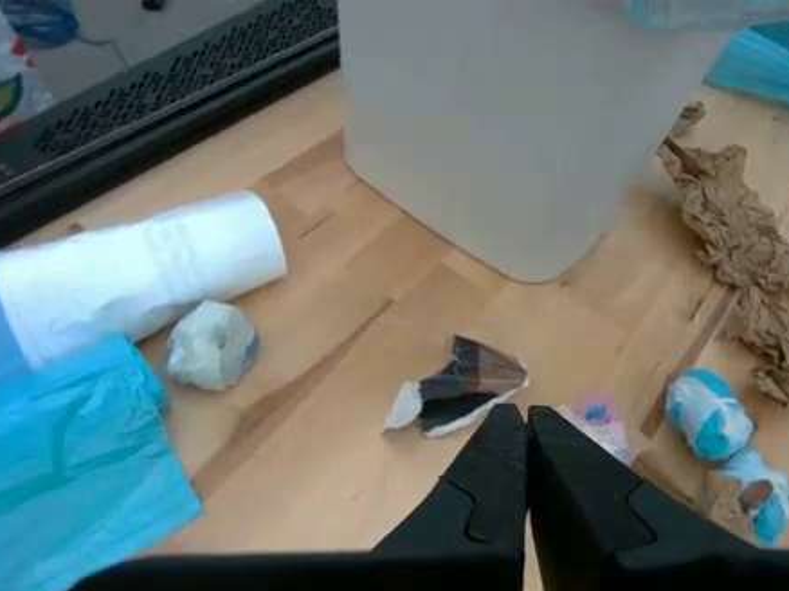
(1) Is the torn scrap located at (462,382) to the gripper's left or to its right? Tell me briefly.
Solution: Left for the torn scrap located at (462,382).
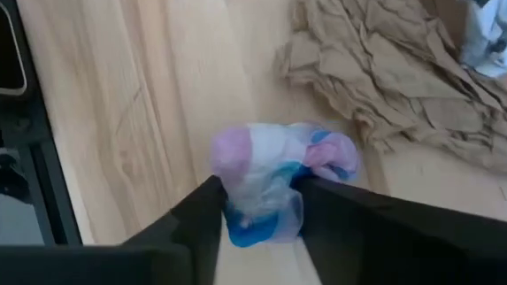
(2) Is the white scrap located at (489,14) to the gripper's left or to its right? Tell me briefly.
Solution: Right for the white scrap located at (489,14).
